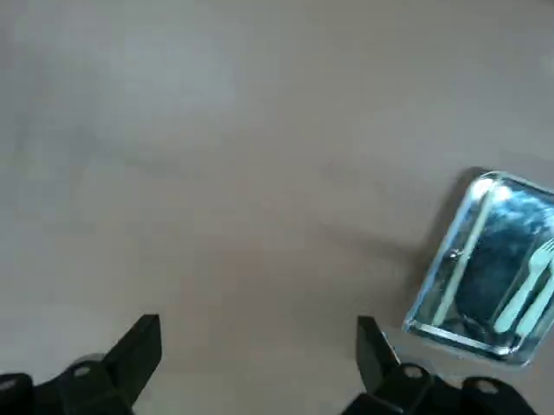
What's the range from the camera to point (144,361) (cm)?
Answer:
12.8
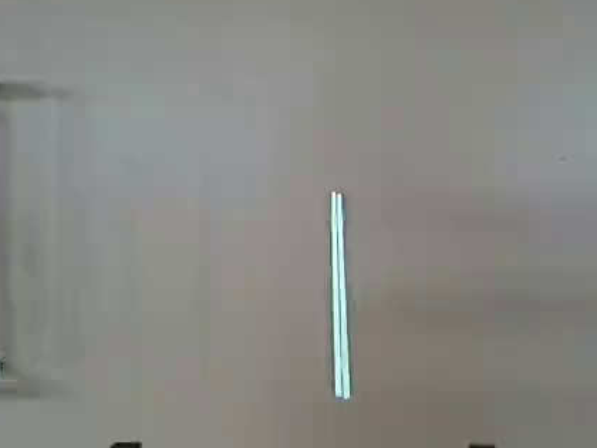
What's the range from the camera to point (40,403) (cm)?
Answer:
62.7
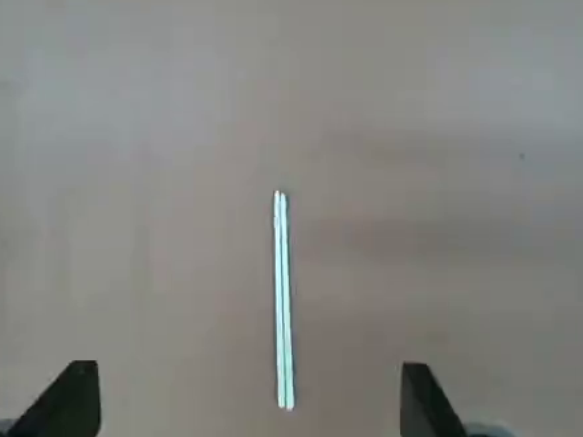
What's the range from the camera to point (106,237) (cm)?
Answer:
50.9
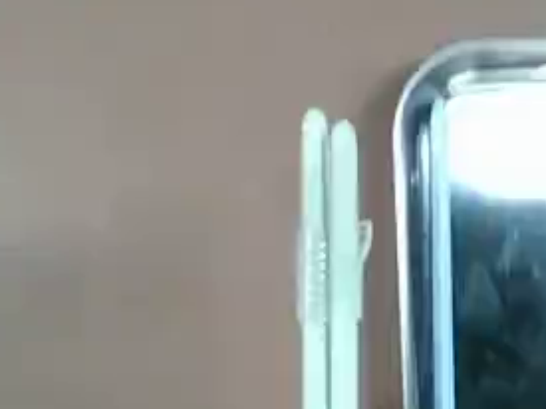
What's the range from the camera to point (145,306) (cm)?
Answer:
26.8
